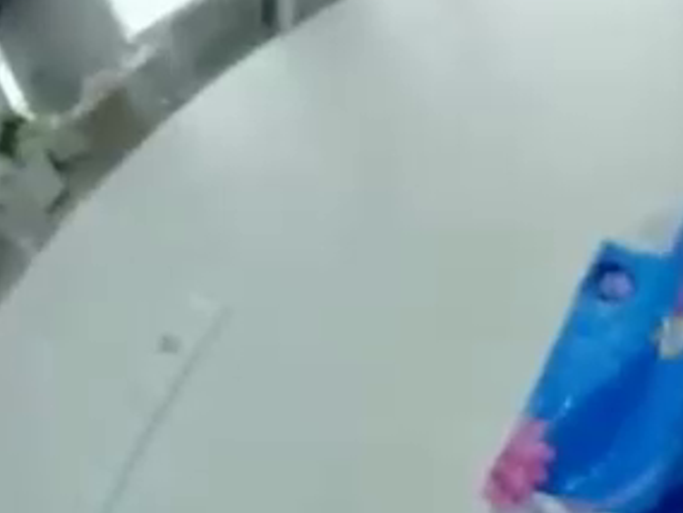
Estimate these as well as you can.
In this image, the depth of the point at 341,339 is roughly 25.8 centimeters.
The point at 576,355 lies at roughly 17.2 centimeters from the camera.
Along the camera's viewing axis, the point at 310,334 is 27.1 centimeters out.
In this image, the depth of the point at 538,53 is roughly 43.3 centimeters.
In this image, the depth of the point at 190,403 is roughly 28.0 centimeters.
Taking depth into account, the point at 190,403 and the point at 341,339 are 10.2 centimeters apart.
